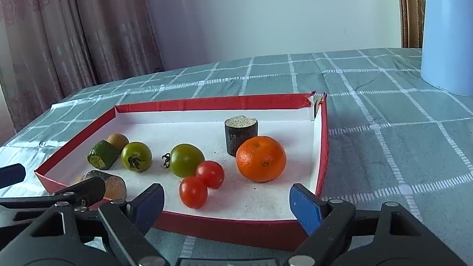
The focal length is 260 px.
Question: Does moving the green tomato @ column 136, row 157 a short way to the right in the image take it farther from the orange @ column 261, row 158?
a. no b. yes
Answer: a

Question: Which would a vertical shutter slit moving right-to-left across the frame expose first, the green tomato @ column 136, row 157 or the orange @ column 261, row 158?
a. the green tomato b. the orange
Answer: b

